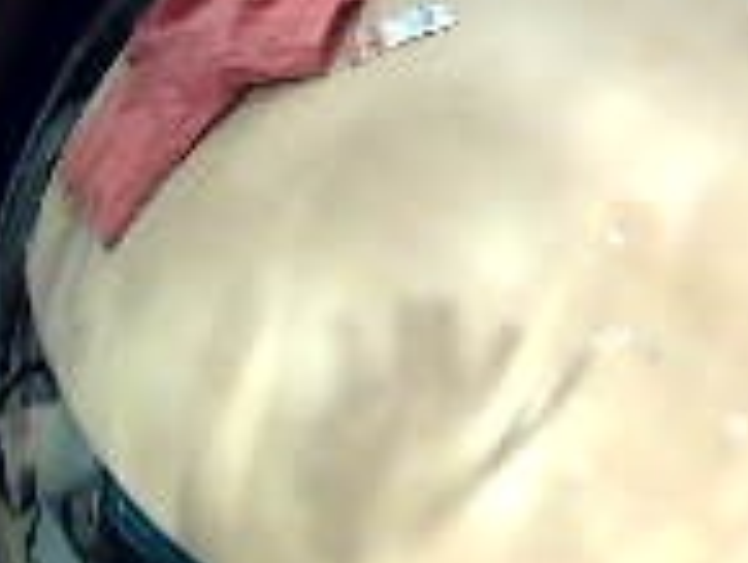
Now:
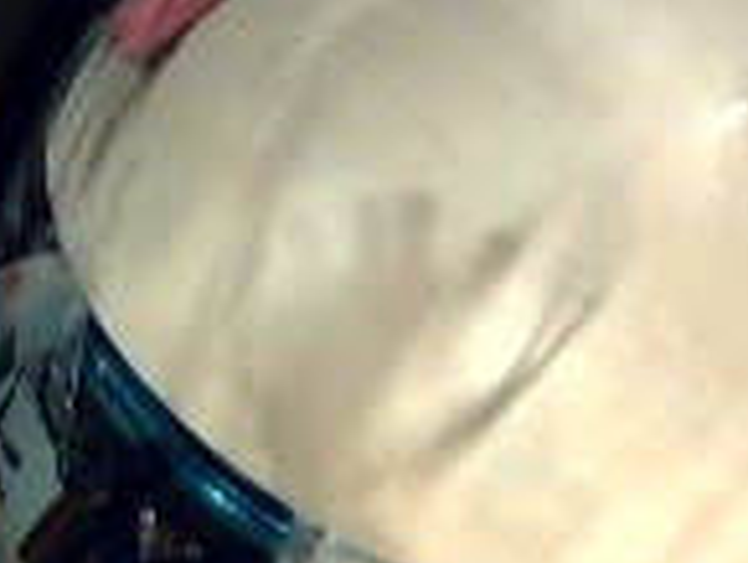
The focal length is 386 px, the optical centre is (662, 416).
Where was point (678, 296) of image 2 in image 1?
[580, 428]
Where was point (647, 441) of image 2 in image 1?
[575, 554]
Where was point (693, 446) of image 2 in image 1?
[621, 552]
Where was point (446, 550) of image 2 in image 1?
out of view
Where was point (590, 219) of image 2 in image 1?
[490, 377]
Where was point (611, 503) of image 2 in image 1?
out of view
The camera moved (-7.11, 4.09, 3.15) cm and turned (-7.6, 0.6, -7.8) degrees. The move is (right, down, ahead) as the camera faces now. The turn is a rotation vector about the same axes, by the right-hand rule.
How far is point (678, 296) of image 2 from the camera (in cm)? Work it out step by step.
Same point in image 1: (580, 428)
Lens distortion: small
Corrected for the turn = (580, 428) rotated by (7.6, -0.6, 7.8) degrees = (578, 365)
Disparity in x = 578 − 678 = -100 px
Pixels from centre = 578 − 662 = -84 px
Depth = (focal length × move right − pixels from centre × move ahead) ÷ disparity = (386 × (-7.11) − (-84) × 3.15) ÷ (-100) = (-2744.46 − (-264.6)) ÷ (-100) = -2479.86 ÷ (-100) = 24.8 cm
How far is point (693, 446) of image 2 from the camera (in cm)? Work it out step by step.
Same point in image 1: (621, 552)
Lens distortion: small
Corrected for the turn = (621, 552) rotated by (7.6, -0.6, 7.8) degrees = (604, 490)
Disparity in x = 604 − 693 = -89 px
Pixels from centre = 604 − 662 = -58 px
Depth = (focal length × move right − pixels from centre × move ahead) ÷ disparity = (386 × (-7.11) − (-58) × 3.15) ÷ (-89) = (-2744.46 − (-182.7)) ÷ (-89) = -2561.76 ÷ (-89) = 28.8 cm
